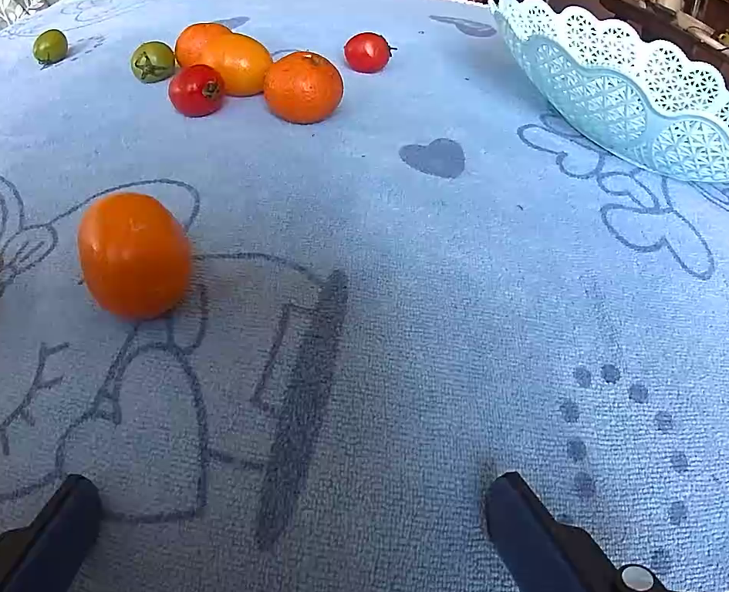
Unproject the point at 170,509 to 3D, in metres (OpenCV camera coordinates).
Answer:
(-0.046, 0.051, 0.099)

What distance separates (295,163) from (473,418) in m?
0.130

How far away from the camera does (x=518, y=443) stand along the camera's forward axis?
122mm

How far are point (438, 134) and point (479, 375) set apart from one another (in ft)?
0.459

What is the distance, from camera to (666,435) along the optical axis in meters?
0.124

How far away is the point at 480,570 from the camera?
0.322 ft

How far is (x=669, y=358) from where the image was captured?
0.144 meters

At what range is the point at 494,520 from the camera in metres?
0.102

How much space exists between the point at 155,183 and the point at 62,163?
60 mm

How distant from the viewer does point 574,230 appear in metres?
0.187

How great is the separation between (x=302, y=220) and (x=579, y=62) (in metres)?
0.148

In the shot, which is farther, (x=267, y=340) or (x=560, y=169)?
(x=560, y=169)

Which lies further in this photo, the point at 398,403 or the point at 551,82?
the point at 551,82

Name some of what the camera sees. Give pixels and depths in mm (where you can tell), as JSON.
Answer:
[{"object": "light blue lace basket", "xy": [635, 89]}, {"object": "green tomato", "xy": [152, 62], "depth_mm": 241}, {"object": "orange tomato", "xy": [133, 253], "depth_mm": 116}]

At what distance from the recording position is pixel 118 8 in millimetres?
381

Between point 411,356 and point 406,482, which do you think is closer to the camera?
point 406,482

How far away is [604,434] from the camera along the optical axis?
126 millimetres

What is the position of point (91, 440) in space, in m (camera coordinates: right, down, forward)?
(-0.072, 0.038, 0.107)
